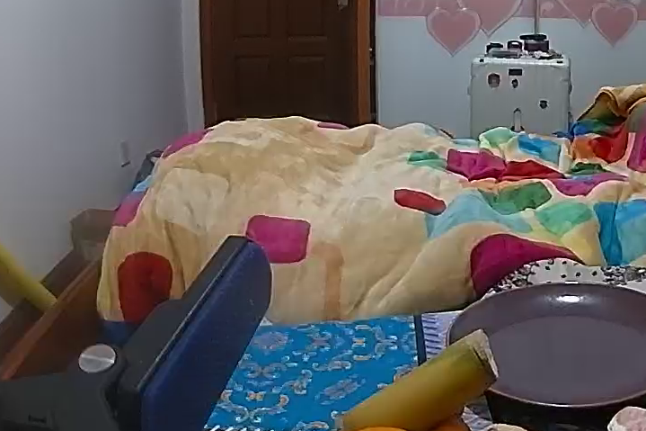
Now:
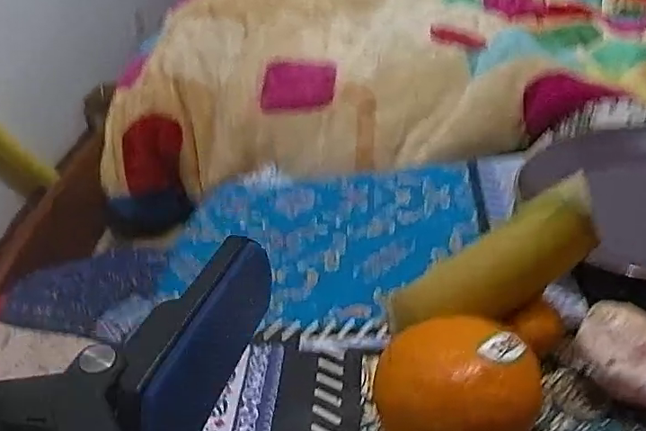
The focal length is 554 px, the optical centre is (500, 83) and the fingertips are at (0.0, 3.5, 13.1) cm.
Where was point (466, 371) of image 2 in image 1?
out of view
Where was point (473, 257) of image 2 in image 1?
[402, 386]
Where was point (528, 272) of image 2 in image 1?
[442, 398]
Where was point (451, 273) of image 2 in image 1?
[385, 397]
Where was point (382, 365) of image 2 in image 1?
out of view
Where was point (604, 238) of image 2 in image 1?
[499, 375]
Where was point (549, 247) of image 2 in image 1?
[458, 380]
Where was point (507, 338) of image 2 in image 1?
out of view
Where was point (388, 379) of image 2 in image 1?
out of view
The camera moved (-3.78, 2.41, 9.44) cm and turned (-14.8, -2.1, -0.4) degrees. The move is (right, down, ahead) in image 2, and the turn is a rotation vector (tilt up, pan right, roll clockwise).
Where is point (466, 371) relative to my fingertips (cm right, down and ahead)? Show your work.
Same point in image 1: out of view, so can't triangulate
Depth by eye ≈ 17.7 cm
Right of the camera ≈ -1.2 cm
Down from the camera ≈ 10.2 cm
From the fingertips = (right, down, depth) - fingertips = (-1.2, 10.2, 17.7) - (0.0, 3.5, 13.1) = (-1.2, 6.7, 4.6) cm
Between the fingers? no
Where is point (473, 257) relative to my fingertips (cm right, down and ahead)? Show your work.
Same point in image 1: (402, 386)
Lens distortion: too large to triangulate
Depth by eye ≈ 24.0 cm
Right of the camera ≈ -1.2 cm
Down from the camera ≈ 7.8 cm
From the fingertips = (right, down, depth) - fingertips = (-1.2, 7.8, 24.0) - (0.0, 3.5, 13.1) = (-1.2, 4.3, 10.9) cm
Between the fingers? no
